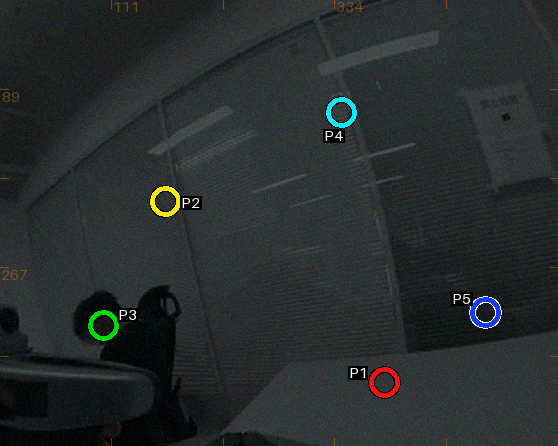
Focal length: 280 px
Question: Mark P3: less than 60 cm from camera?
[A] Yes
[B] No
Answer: B

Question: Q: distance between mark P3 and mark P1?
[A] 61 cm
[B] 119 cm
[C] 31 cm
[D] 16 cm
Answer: B

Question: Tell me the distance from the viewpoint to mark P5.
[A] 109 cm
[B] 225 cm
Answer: A

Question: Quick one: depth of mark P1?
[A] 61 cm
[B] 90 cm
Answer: A

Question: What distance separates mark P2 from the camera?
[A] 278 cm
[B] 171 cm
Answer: B

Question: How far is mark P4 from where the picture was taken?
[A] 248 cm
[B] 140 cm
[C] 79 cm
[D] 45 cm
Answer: B

